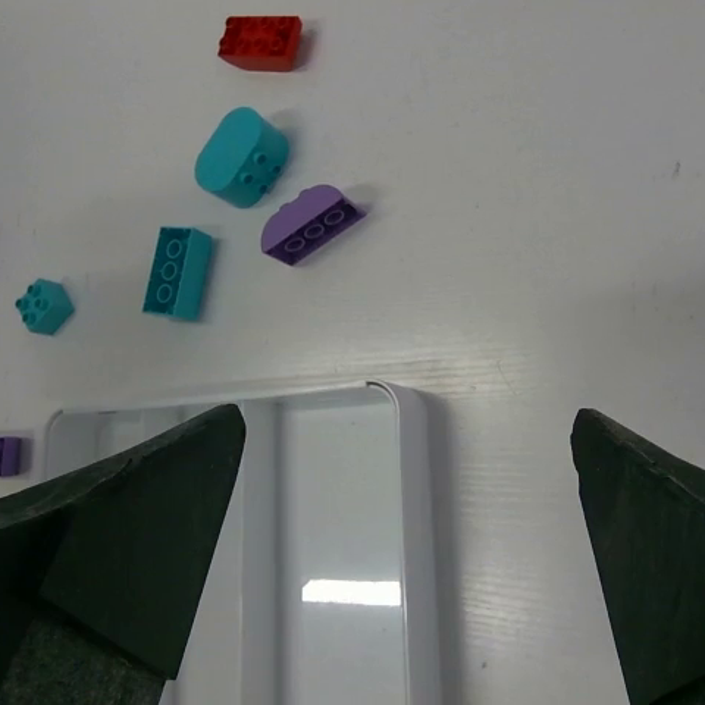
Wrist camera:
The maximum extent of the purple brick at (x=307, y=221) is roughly sixty-one millimetres.
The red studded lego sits four hundred eight millimetres from the camera.
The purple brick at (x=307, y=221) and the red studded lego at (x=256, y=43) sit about one hundred fifty-nine millimetres from each other.
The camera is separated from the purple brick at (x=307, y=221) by three hundred fifty-one millimetres.
